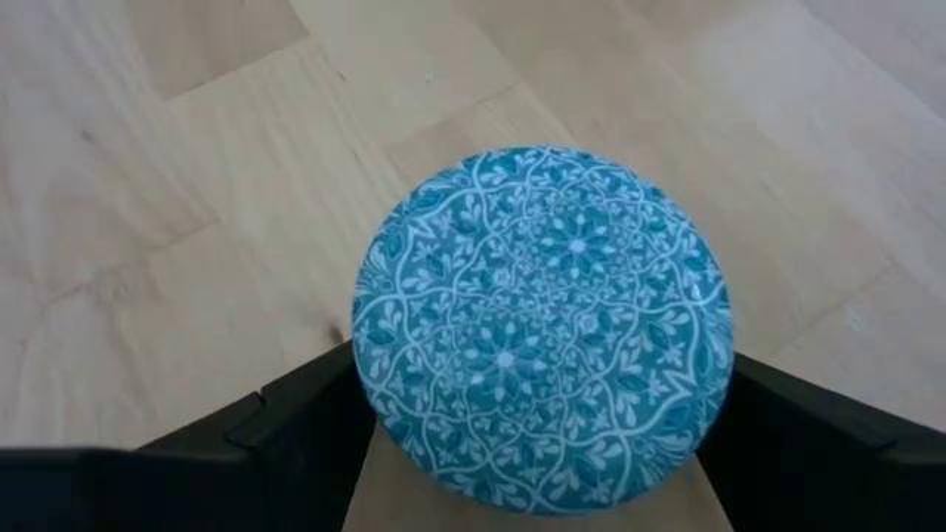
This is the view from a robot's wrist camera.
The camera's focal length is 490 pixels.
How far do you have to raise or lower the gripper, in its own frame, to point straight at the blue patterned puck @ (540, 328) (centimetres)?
up: 2.3 cm
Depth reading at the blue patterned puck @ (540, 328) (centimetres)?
7.0 cm
